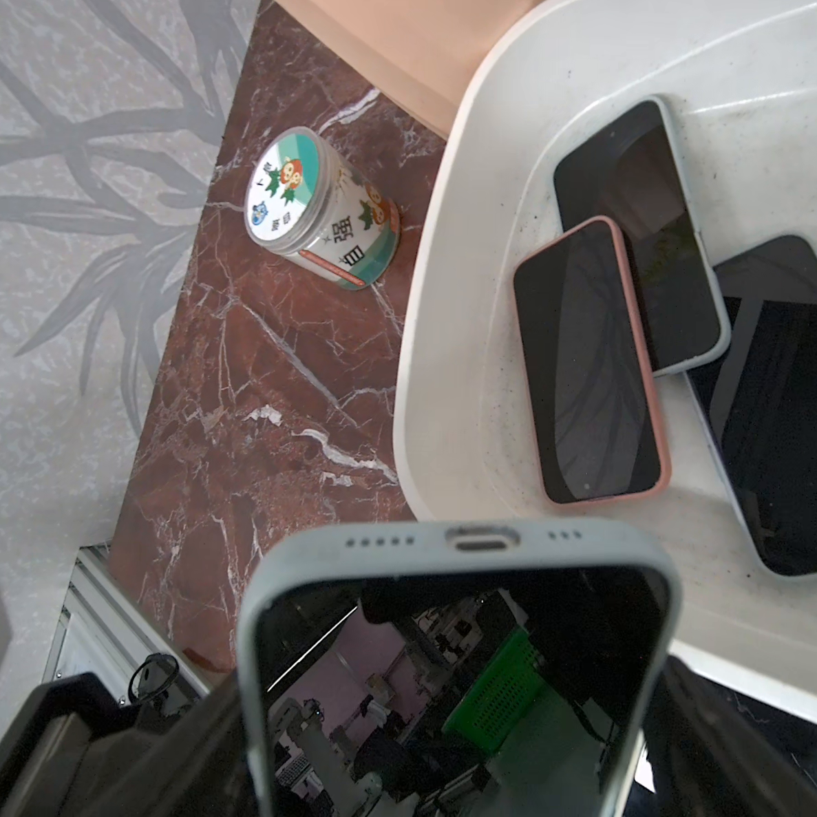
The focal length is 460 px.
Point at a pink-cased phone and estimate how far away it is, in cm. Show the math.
Position in the image: (591, 363)
Endpoints: (562, 236), (610, 497)
Size in the image = √((610 - 562)² + (497 - 236)²) = 265 px
Physical size ≈ 14.6 cm
Depth = focal length × physical size / size in the image = 460 × 14.6 / 265 = 25.3 cm
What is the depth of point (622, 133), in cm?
27.1
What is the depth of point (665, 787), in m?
0.085
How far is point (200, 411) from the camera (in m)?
0.492
